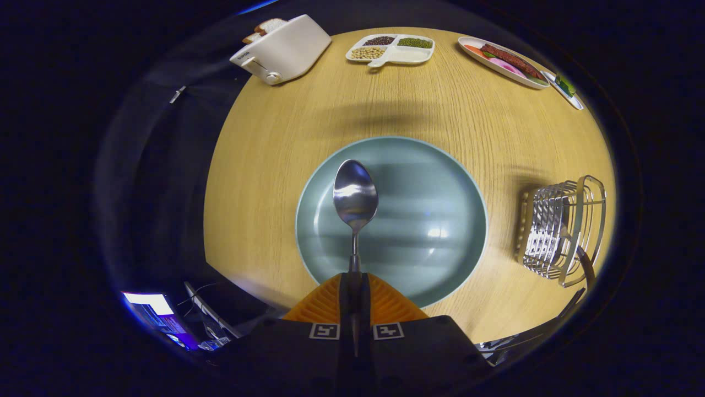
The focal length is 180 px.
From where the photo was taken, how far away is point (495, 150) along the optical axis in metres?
0.158

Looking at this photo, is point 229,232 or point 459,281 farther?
point 229,232

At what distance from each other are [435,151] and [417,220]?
84 mm

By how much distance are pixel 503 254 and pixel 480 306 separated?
7.5 cm

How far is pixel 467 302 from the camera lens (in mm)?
149

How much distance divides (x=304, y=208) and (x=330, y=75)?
286 mm

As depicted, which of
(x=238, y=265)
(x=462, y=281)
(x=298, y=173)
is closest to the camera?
(x=462, y=281)

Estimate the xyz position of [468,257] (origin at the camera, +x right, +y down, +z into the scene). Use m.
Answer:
(0.109, 0.058, 0.146)

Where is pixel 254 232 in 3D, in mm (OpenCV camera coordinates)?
(-176, 53, 271)

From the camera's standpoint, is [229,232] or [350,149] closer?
[350,149]

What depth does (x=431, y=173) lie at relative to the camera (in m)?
0.176

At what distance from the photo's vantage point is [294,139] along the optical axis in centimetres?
25.5

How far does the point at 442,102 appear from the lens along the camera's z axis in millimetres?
182

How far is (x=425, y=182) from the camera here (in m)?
0.179

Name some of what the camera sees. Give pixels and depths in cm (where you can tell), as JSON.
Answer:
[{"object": "plate", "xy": [435, 187], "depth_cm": 17.5}, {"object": "spoon", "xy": [354, 199]}, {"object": "holder", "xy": [558, 231]}]

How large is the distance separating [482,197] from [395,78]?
0.235 meters

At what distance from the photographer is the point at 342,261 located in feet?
0.666

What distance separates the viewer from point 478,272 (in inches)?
6.08
